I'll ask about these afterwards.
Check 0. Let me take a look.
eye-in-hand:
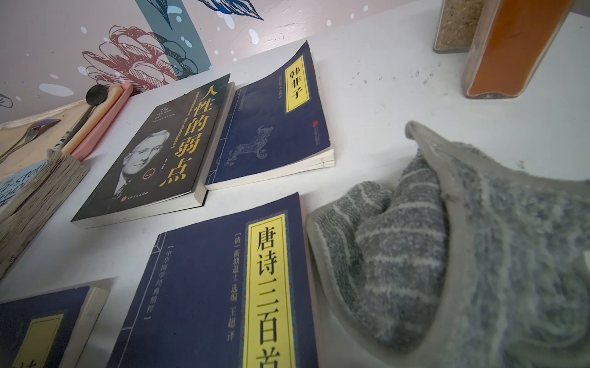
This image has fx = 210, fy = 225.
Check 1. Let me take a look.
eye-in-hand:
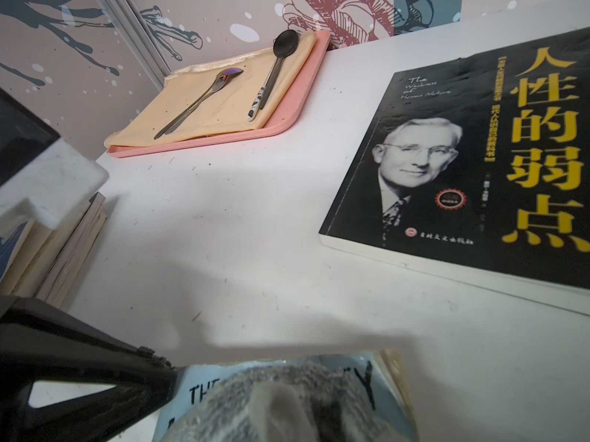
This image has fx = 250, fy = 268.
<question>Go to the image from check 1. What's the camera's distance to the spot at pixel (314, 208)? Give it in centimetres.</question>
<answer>20.3 centimetres</answer>
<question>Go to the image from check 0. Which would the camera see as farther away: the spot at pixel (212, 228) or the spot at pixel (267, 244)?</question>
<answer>the spot at pixel (212, 228)</answer>
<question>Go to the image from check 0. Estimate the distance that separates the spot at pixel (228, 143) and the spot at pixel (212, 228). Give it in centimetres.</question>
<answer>9.1 centimetres</answer>
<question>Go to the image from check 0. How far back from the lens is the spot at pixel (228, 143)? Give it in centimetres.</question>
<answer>20.4 centimetres</answer>
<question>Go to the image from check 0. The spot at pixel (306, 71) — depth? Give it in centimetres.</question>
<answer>22.9 centimetres</answer>
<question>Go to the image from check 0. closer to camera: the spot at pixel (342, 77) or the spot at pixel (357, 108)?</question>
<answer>the spot at pixel (357, 108)</answer>
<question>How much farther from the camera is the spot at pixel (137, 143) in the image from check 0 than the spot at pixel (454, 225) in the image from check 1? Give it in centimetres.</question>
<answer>11.1 centimetres</answer>
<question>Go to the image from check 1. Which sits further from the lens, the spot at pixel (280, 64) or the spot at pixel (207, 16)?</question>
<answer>the spot at pixel (207, 16)</answer>
